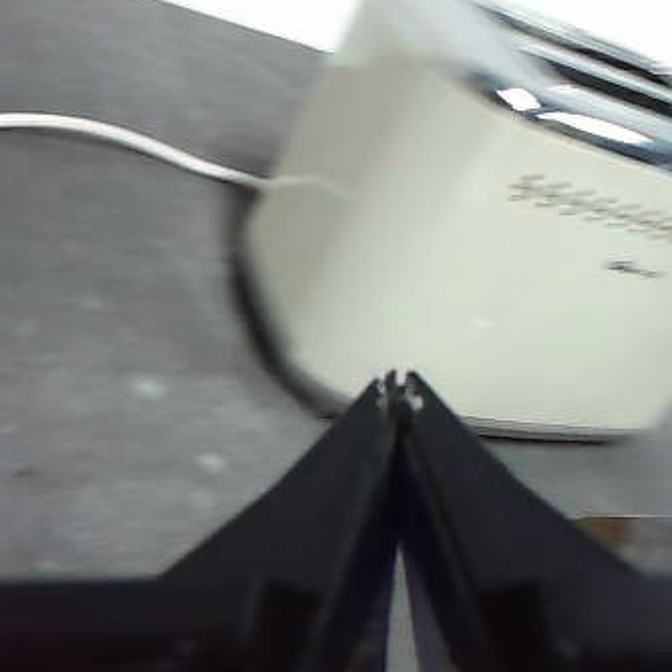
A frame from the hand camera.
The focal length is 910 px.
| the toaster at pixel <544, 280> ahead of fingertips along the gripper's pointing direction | 24.1 cm. |
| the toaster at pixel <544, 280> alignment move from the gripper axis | 6.3 cm right; 9.0 cm down. |
